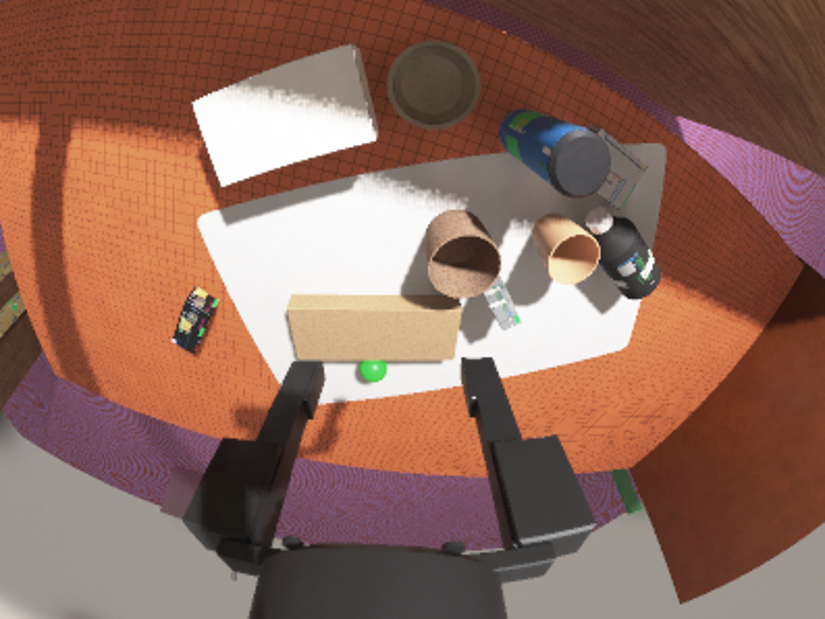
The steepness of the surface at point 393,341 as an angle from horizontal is 0°.
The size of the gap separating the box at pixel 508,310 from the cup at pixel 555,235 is 4.9 cm.
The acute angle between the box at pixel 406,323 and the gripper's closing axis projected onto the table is 4°.
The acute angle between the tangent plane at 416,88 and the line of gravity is 90°.
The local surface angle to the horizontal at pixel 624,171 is 0°.
